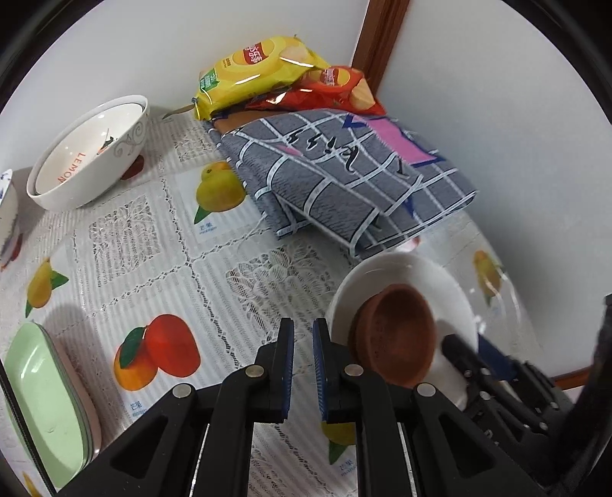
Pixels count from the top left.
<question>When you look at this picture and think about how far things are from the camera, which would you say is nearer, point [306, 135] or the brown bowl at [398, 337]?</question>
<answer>the brown bowl at [398, 337]</answer>
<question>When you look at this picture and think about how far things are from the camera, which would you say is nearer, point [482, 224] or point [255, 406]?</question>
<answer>point [255, 406]</answer>
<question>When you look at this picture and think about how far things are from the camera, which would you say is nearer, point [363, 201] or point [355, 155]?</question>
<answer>point [363, 201]</answer>
